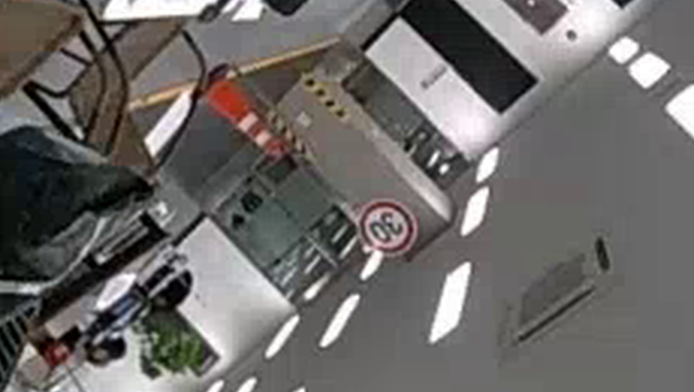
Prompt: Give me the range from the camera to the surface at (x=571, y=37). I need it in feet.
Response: Approximately 26.8 feet

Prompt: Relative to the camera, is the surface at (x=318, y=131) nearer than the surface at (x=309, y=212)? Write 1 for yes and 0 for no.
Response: 1

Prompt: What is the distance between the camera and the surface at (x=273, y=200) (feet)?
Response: Approximately 30.1 feet

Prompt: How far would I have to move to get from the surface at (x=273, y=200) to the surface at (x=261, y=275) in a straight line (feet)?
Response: Approximately 3.5 feet

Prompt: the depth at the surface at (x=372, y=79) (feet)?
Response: Approximately 28.8 feet

